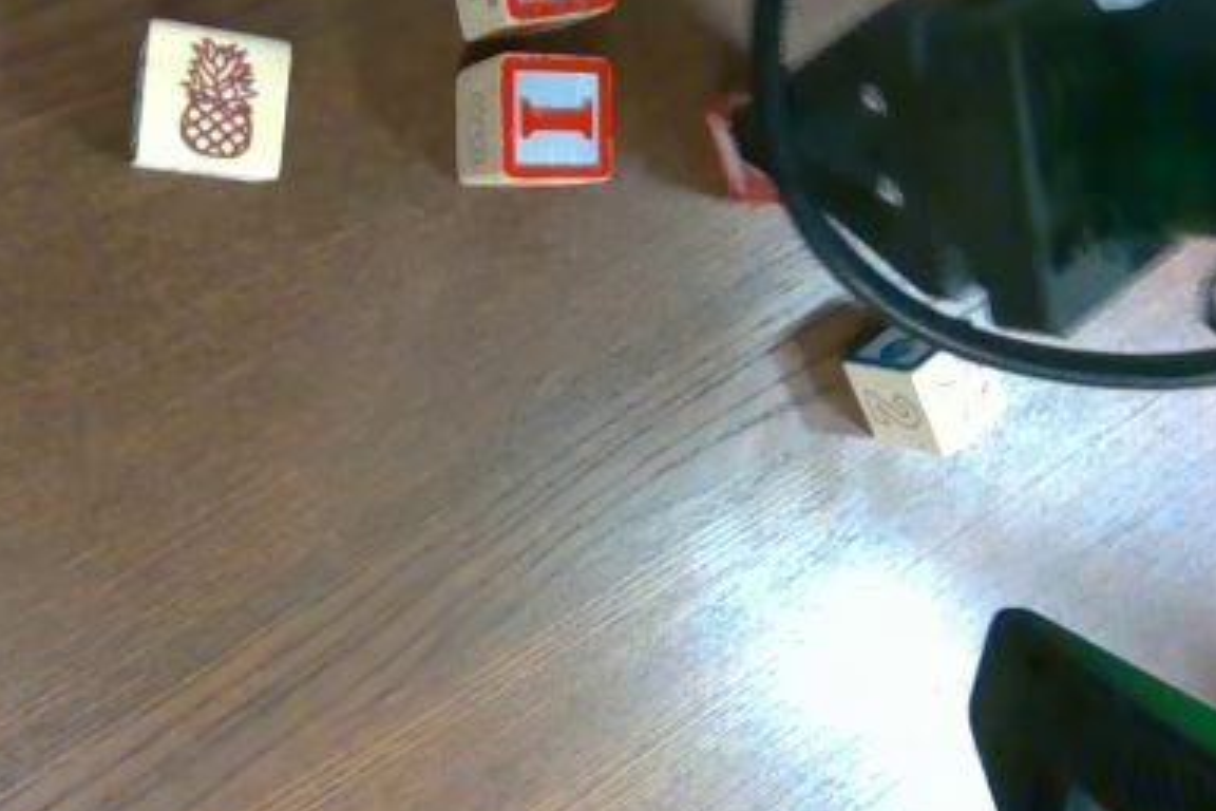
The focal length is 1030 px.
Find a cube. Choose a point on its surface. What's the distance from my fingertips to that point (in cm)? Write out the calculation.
Where the fingertips would meet: pixel (467, 673), depth: about 9.5 cm
Cube: pixel (210, 71), depth: about 22.1 cm
Ahead = object depth - fingertip depth = 22.1 - 9.5 = 12.6 cm
Right of the fingertips: about -5.7 cm
Down from the fingertips: about -8.5 cm
Distance = sqrt(ahead^2 + right^2 + down^2) = sqrt(12.6^2 + (-5.7)^2 + (-8.5)^2) = 16.2 cm
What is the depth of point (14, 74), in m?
0.235
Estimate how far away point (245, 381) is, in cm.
25.8
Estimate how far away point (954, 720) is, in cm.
35.2
